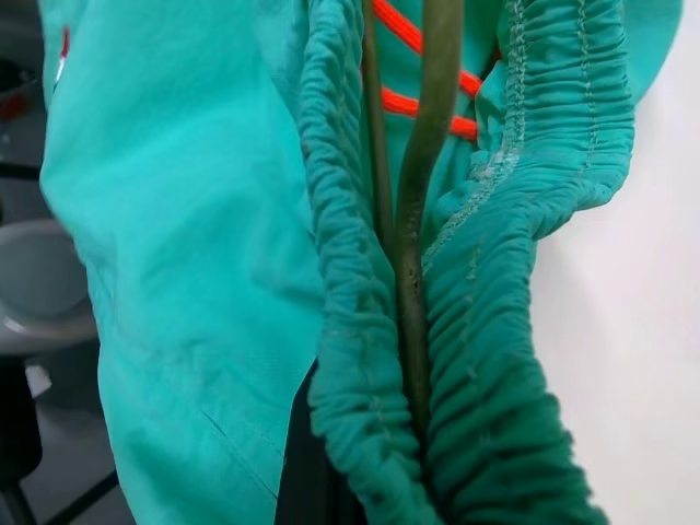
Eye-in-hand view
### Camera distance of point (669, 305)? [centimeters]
19.9 centimeters

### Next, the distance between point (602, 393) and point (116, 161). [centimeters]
22.1 centimeters

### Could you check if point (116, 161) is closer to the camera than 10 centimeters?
no

